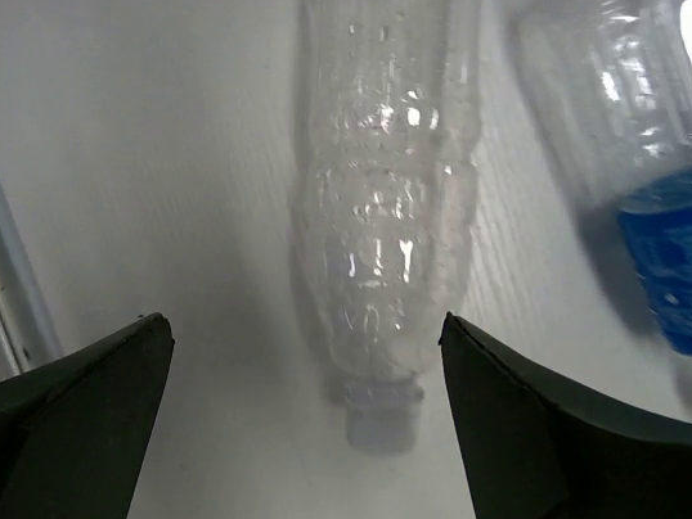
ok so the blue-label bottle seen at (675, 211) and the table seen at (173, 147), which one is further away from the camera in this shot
the table
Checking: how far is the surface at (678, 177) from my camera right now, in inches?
8.5 in
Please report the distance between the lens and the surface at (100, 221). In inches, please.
8.7 in
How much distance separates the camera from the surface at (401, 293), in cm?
22.9 cm
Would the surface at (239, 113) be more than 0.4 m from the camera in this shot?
no
